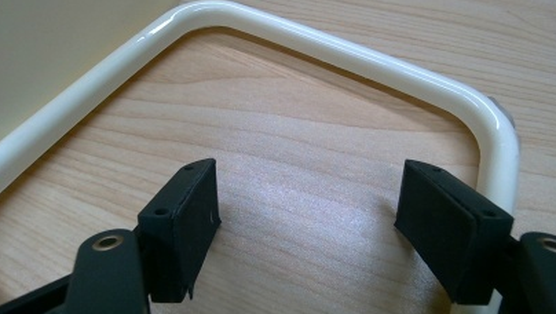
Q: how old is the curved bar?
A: Can't tell from a photo.
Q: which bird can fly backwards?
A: The hummingbird.
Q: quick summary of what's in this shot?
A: A glossy cream bent bar, possibly a handle, over a light wood-grain surface, with dark gripper fingers at the lower edges and a plain cream surface at upper left.
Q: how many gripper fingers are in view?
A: Two.
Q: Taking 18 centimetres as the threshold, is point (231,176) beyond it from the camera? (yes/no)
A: no
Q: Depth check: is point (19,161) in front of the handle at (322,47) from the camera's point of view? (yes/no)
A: yes
